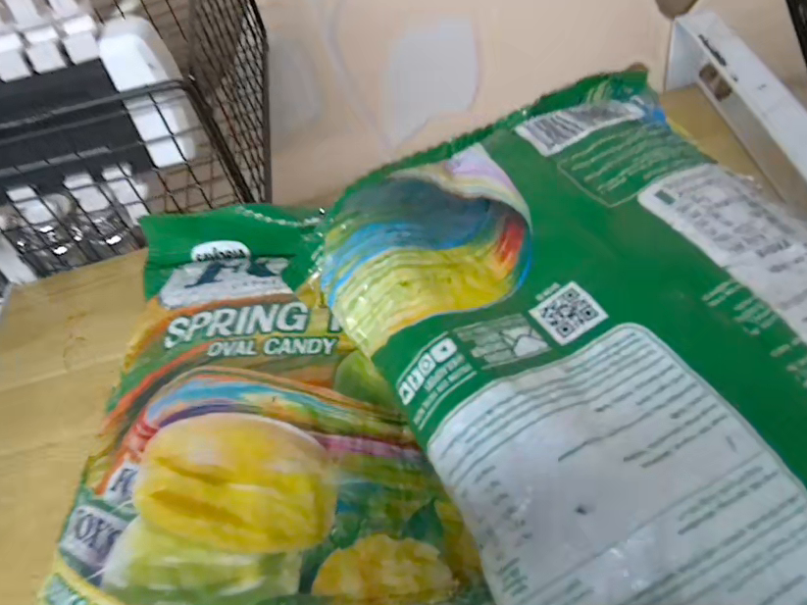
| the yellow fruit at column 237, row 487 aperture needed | 31 millimetres |
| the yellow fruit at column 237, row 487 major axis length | 48 millimetres |
